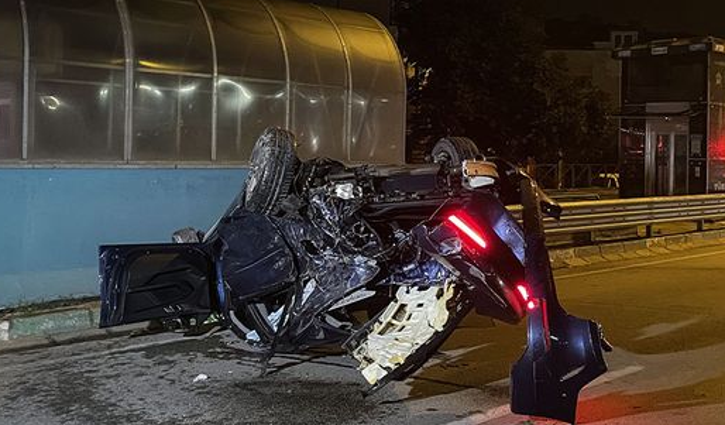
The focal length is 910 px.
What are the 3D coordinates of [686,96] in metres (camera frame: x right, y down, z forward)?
(7.69, -2.75, 21.46)

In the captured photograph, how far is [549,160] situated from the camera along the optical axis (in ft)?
97.5

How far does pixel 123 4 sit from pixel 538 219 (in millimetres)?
6313

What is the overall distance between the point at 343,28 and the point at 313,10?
48 cm

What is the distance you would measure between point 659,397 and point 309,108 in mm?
6843

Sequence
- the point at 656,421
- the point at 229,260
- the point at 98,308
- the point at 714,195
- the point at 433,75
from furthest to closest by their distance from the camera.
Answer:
1. the point at 433,75
2. the point at 714,195
3. the point at 98,308
4. the point at 229,260
5. the point at 656,421

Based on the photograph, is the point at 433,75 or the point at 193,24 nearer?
the point at 193,24

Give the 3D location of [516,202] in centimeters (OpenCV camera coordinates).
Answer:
(121, -8, 713)

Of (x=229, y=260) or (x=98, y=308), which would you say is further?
(x=98, y=308)

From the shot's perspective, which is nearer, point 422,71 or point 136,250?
point 136,250

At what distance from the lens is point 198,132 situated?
11.1 meters

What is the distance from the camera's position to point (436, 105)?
26.3m

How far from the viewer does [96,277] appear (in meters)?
10.3

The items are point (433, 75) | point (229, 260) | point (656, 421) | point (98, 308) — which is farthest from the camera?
point (433, 75)

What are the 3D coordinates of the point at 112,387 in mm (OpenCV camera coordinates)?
(-1910, 1335, 6995)

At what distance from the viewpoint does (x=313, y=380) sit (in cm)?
714

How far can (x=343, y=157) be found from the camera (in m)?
12.7

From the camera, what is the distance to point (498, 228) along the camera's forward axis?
6230mm

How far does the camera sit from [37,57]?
9.64 meters

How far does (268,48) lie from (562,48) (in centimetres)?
4882

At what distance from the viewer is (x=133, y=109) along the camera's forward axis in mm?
10469

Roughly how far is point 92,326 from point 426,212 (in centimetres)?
428

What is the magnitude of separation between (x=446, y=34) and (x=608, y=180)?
1367cm
